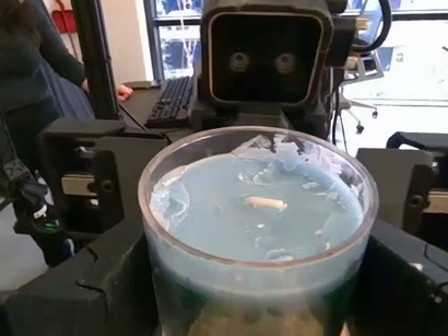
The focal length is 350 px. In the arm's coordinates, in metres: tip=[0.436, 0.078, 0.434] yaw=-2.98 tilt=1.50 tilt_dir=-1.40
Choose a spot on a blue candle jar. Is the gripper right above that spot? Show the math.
Blue candle jar: at (259, 200)
Where the gripper would land: (250, 213)
Gap right in the picture ≈ 0.000 m
Gap up in the picture ≈ -0.022 m (as if seen from straight overhead; perspective puts the point's pixel above the landing spot)
Picture right, in the arm's axes = (cos(yaw), sin(yaw)) = (cos(-2.98), sin(-2.98)) = (-0.987, -0.161)
Picture up, in the arm's axes = (-sin(yaw), cos(yaw)) = (0.161, -0.987)
Move = gap right * picture right + gap up * picture up = 0.000 * (-0.987, -0.161) + (-0.022) * (0.161, -0.987) = (-0.004, 0.022) m
Goal = tip + move = (0.436, 0.078) + (-0.004, 0.022) = (0.432, 0.100) m
Length of the move = sqrt((-0.004)^2 + 0.022^2) = 0.022 m
Lined up (within 0.02 m)? 0.022 >= 0.02, so no
